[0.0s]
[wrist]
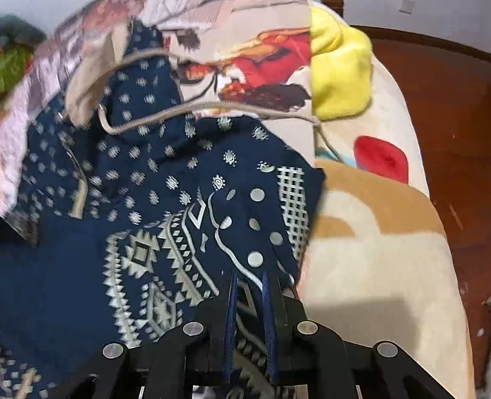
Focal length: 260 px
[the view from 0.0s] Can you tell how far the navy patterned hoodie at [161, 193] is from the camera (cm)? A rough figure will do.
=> 21
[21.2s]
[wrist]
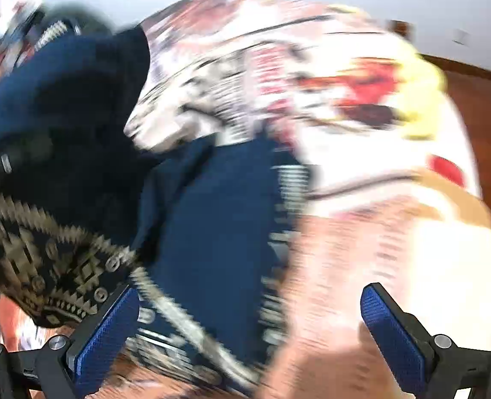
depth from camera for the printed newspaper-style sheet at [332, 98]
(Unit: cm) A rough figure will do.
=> 32
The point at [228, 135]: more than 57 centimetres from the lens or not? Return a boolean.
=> false
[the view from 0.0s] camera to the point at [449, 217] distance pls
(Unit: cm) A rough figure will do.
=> 70
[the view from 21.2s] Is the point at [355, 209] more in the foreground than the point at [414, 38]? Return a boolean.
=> true
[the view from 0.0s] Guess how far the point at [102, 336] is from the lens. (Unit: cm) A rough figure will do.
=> 16
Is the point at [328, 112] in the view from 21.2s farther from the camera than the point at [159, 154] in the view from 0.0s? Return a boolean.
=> true
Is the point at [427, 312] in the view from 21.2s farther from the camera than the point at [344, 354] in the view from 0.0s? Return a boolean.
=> true
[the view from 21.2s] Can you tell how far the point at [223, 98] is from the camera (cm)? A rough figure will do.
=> 33
